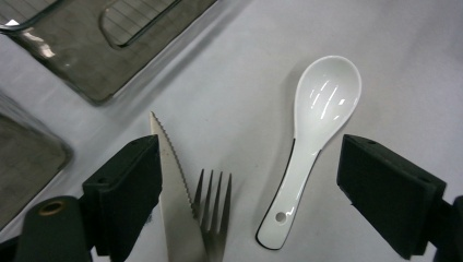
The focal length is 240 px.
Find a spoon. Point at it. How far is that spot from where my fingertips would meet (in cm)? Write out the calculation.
Where the fingertips would meet: at (251, 146), depth ≈ 11.4 cm
Spoon: at (313, 131), depth ≈ 16.4 cm
Forward = object depth - fingertip depth = 16.4 - 11.4 = 5.0 cm
Right of the fingertips ≈ 4.8 cm
Down from the fingertips ≈ -0.7 cm
Distance = √(forward² + right² + down²) = √(5.0² + 4.8² + (-0.7)²) = 7.0 cm
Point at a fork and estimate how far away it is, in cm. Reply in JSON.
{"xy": [215, 237], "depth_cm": 14.5}
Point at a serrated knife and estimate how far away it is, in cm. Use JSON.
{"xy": [169, 180], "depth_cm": 13.9}
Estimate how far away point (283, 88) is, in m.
0.182
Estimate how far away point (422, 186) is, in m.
0.061
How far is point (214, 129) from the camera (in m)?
0.168
